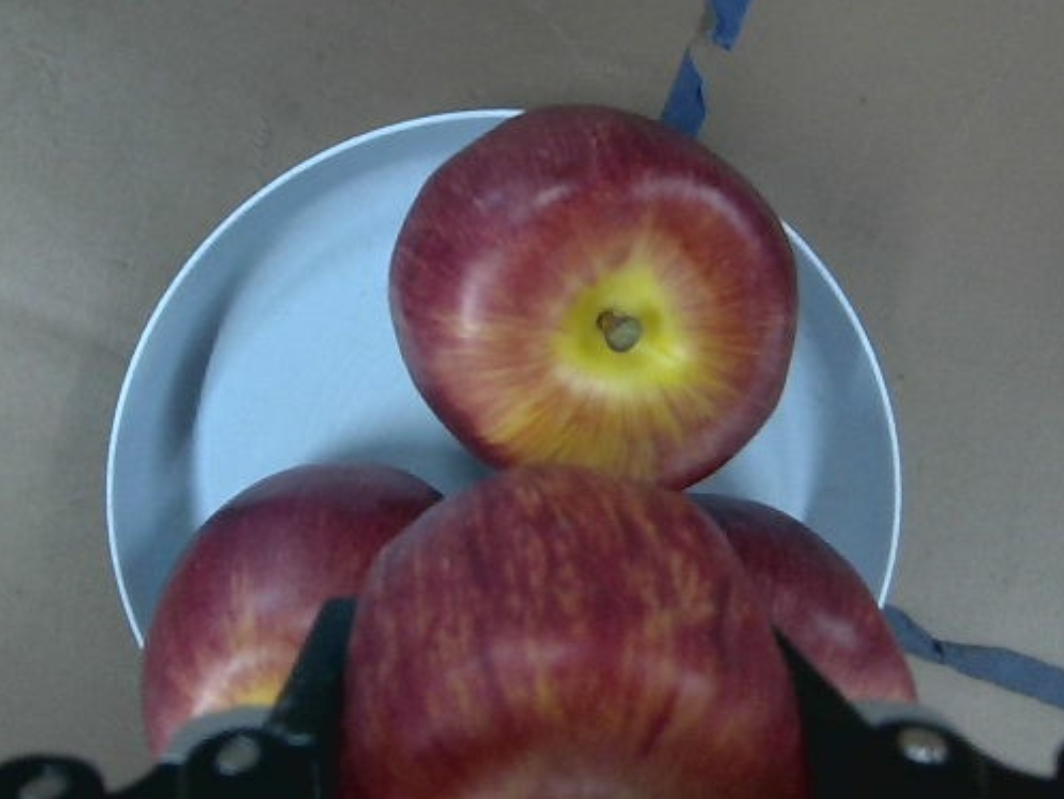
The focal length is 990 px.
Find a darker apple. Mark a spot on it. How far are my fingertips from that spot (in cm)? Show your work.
Where the fingertips would meet: pixel (537, 646), depth ≈ 16.0 cm
Darker apple: pixel (291, 543), depth ≈ 19.3 cm
Ahead = object depth - fingertip depth = 19.3 - 16.0 = 3.3 cm
Right of the fingertips ≈ -4.5 cm
Down from the fingertips ≈ -0.8 cm
Straight-line distance = √(ahead² + right² + down²) = √(3.3² + (-4.5)² + (-0.8)²) = 5.6 cm
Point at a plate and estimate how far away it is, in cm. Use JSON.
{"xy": [268, 370], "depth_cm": 24.0}
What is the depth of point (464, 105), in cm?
23.5
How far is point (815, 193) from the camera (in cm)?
23.6
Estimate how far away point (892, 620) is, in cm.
24.8
